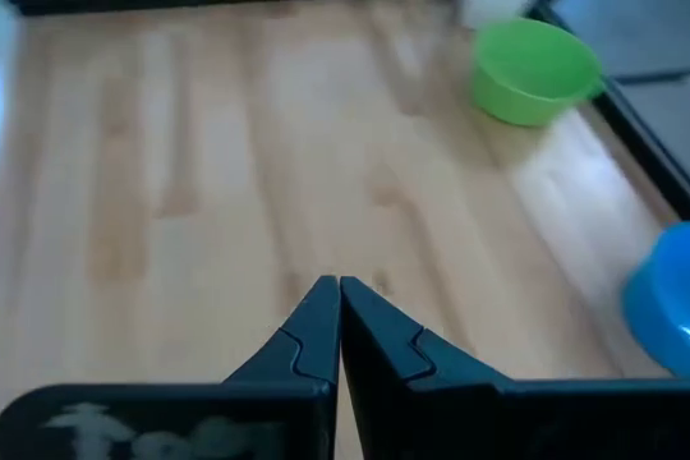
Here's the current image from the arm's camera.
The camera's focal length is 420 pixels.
right shift needed to reach the blue bowl @ <689, 357>? (Y/N) -> Y
What is the forward (approach-axis) distance from the jaw tips to the blue bowl @ <689, 357>? Round it. Write numbers in words. -> thirteen centimetres
Relative to the claw's center line in the wrist camera, how far up or down is the blue bowl @ <689, 357>? Round it. Write numbers in words. -> twelve centimetres down
